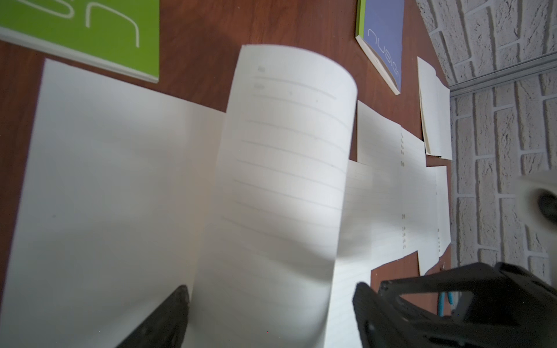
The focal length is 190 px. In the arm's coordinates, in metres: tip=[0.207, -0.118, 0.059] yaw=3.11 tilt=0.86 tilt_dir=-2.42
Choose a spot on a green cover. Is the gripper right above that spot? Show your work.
Green cover: pixel (57, 21)
Going straight down, the gripper lands at: (230, 261)
Gap right in the image ≈ -0.085 m
Gap up in the image ≈ 0.111 m
Image right, in the arm's axes = (cos(yaw), sin(yaw)) = (cos(3.11), sin(3.11)) = (-1.000, 0.032)
Image up, in the arm's axes = (-sin(yaw), cos(yaw)) = (-0.032, -1.000)
Move = gap right · image right + gap up · image up = -0.085 · (-1.000, 0.032) + 0.111 · (-0.032, -1.000) = (0.081, -0.114) m
New position = tip + move = (0.207, -0.118) + (0.081, -0.114) = (0.288, -0.232) m
Length of the move = √(0.081² + (-0.114)²) = 0.140 m
Lined up (within 0.02 m)? 0.140 ≥ 0.02, so no
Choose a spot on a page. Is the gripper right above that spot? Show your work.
Page: pixel (122, 157)
Going straight down, the gripper lands at: (230, 261)
Gap right in the image ≈ -0.060 m
Gap up in the image ≈ 0.060 m
Image right, in the arm's axes = (cos(yaw), sin(yaw)) = (cos(3.11), sin(3.11)) = (-1.000, 0.032)
Image up, in the arm's axes = (-sin(yaw), cos(yaw)) = (-0.032, -1.000)
Move = gap right · image right + gap up · image up = -0.060 · (-1.000, 0.032) + 0.060 · (-0.032, -1.000) = (0.058, -0.062) m
New position = tip + move = (0.207, -0.118) + (0.058, -0.062) = (0.265, -0.180) m
Length of the move = √(0.058² + (-0.062)²) = 0.085 m
Lined up (within 0.02 m)? 0.085 ≥ 0.02, so no
